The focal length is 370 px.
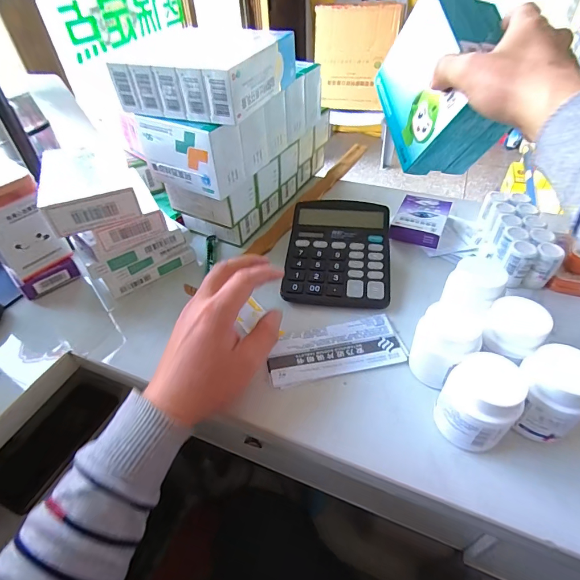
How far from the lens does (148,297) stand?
440 millimetres

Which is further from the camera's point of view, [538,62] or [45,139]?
[45,139]

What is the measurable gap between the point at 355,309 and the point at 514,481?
19.1 centimetres

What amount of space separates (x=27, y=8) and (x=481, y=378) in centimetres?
125.5

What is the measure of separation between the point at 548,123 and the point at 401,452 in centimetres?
25.1

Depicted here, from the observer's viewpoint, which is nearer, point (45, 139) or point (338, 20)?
point (45, 139)

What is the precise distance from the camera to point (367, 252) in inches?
16.63

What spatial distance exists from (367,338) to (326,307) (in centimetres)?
5.5

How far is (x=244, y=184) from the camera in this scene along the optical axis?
39.7 cm

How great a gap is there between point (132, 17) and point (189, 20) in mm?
326

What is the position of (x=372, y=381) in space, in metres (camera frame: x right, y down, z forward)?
(0.074, 0.082, 0.326)

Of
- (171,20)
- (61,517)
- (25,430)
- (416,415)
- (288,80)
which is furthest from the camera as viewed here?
(171,20)

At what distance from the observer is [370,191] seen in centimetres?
58.7

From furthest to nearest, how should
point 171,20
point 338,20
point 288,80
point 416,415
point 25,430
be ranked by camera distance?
point 338,20 > point 171,20 > point 25,430 > point 288,80 > point 416,415

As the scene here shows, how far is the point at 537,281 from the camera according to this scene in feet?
1.28

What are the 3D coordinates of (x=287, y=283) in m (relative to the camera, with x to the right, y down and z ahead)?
(-0.003, -0.007, 0.402)

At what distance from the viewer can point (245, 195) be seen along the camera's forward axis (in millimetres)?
412

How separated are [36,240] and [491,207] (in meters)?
0.53

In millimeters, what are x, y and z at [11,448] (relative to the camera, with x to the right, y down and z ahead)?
(-372, 212, 488)

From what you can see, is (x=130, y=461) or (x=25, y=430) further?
(x=25, y=430)

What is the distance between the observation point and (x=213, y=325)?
274mm

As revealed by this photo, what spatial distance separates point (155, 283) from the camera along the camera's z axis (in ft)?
1.44

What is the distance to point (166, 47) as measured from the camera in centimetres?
140.5
